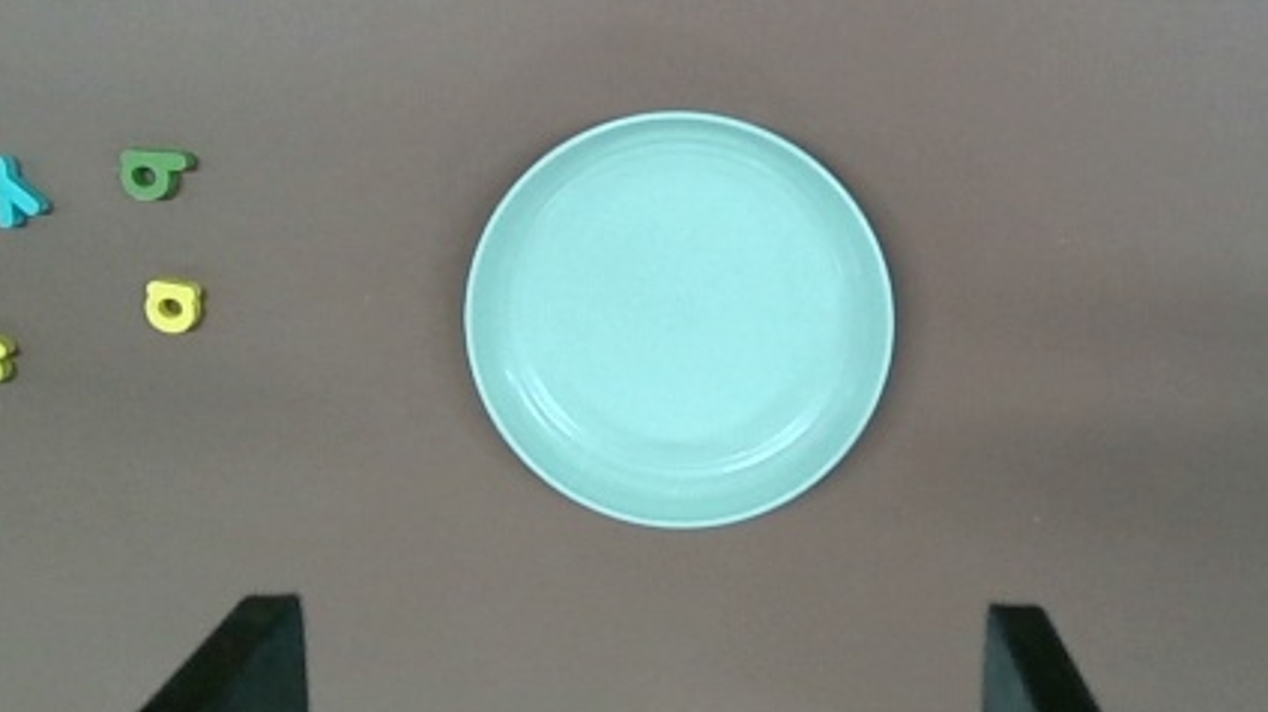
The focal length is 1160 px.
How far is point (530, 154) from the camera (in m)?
0.550
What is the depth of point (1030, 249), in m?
0.548
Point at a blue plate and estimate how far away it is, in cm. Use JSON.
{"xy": [680, 315], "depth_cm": 55.5}
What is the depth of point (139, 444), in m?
0.584
